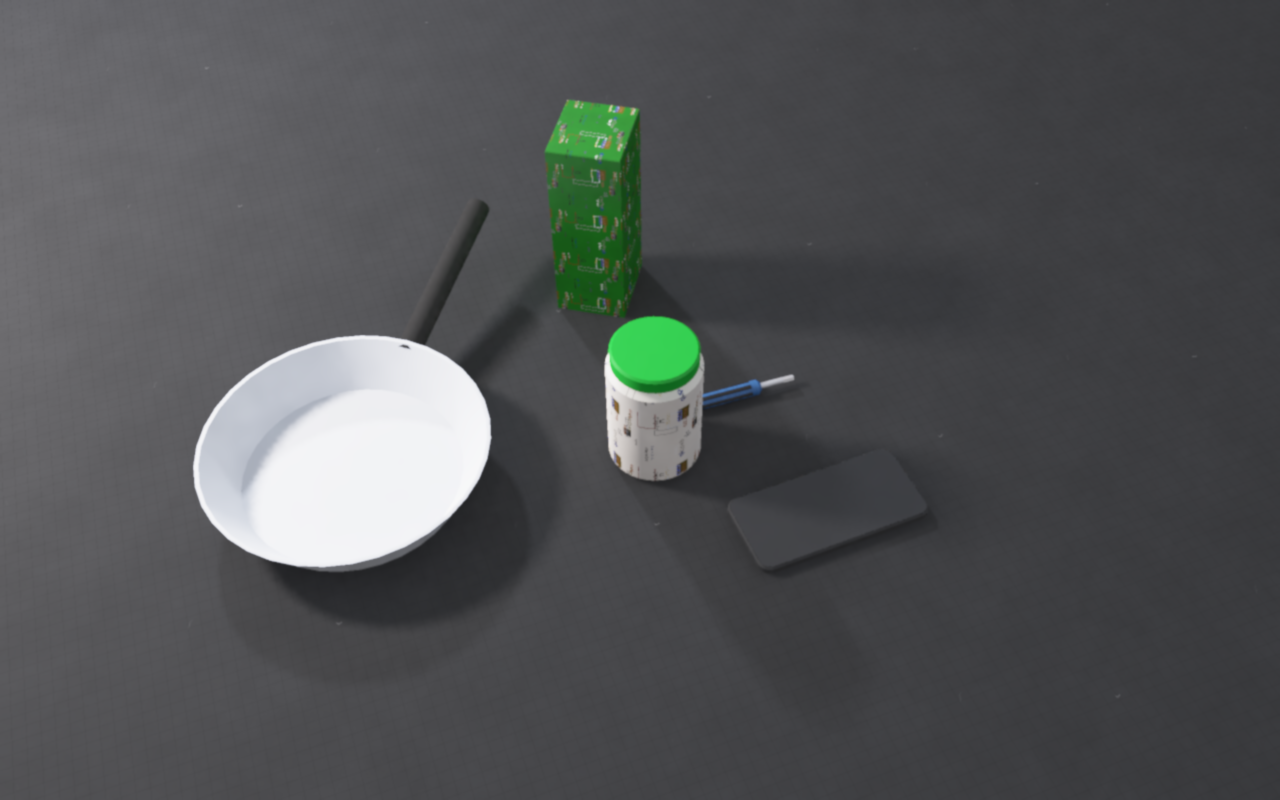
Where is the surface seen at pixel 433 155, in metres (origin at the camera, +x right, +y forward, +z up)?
(-0.222, 1.316, 0.263)

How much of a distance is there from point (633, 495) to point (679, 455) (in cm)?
5.3

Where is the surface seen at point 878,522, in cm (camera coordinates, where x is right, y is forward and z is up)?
(19.3, 99.0, -9.9)

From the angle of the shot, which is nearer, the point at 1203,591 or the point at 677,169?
the point at 1203,591

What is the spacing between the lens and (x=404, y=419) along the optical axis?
3.513 feet

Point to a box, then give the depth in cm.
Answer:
(595, 206), 105.6 cm

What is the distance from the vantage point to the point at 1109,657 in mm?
918

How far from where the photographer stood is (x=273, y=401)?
3.495 ft

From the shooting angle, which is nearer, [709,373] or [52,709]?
[52,709]

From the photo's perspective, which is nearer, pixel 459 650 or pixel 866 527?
pixel 459 650

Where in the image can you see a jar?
(654, 397)

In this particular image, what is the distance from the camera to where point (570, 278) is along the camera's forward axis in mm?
1129

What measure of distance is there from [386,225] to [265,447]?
29.7 cm

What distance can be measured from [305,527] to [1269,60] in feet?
3.915

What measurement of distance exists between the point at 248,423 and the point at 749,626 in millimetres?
461

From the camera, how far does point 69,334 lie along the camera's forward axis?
1147mm

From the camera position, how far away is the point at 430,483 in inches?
40.36

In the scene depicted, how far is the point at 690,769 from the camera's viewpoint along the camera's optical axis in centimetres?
86.4

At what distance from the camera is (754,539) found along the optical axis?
98.0cm
